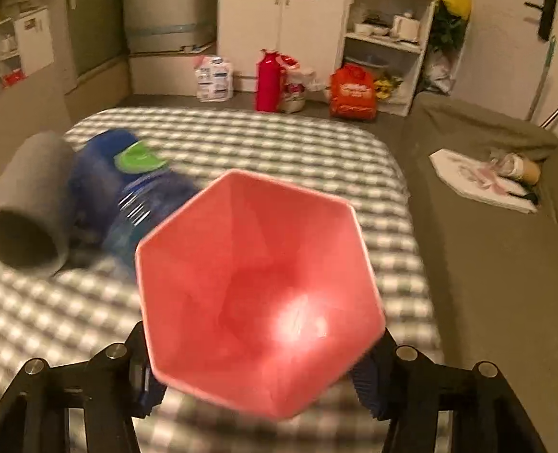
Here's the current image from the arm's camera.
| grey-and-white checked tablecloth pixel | (21, 327) |
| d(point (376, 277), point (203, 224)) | 139 millimetres |
